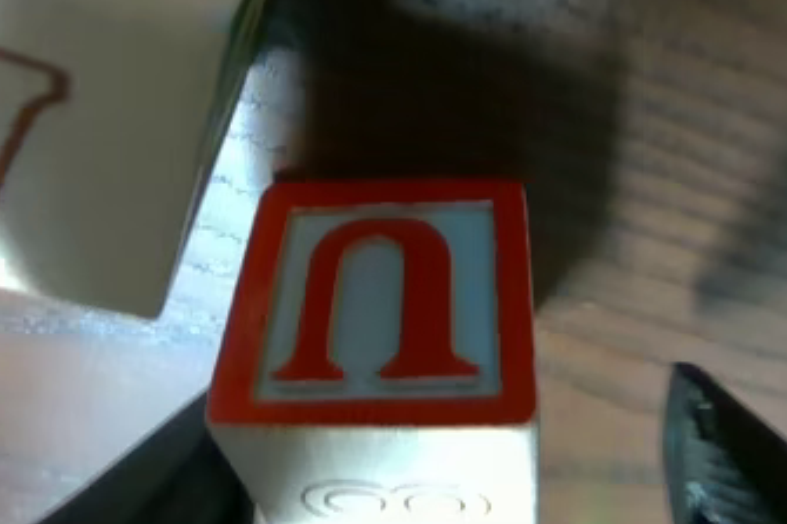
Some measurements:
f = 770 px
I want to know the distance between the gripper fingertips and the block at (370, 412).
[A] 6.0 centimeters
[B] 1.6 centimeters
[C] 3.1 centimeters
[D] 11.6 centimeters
C
